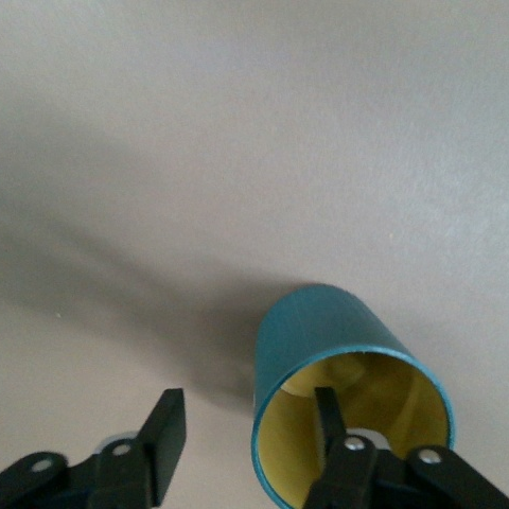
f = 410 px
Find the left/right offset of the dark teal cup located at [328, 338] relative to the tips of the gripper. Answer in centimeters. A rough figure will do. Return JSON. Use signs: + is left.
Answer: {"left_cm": -3}
